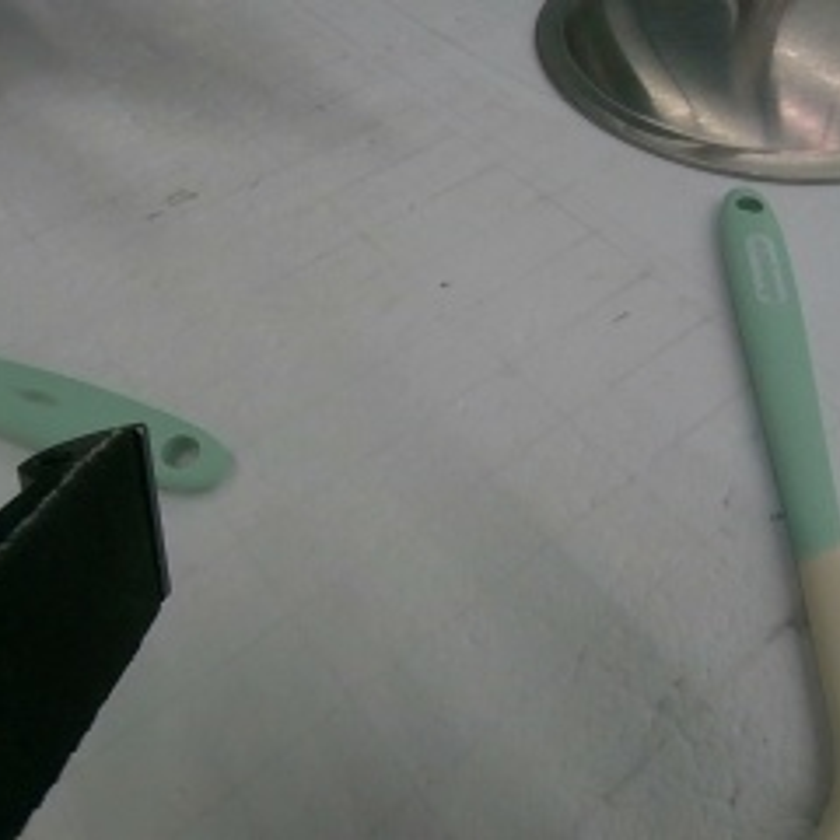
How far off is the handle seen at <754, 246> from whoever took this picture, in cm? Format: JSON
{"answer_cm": 18.8}

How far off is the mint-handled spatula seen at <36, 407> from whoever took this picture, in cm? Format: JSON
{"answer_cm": 16.2}

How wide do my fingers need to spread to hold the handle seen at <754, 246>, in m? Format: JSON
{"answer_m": 0.012}

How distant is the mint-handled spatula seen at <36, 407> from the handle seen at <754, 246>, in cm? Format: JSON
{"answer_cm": 17.1}

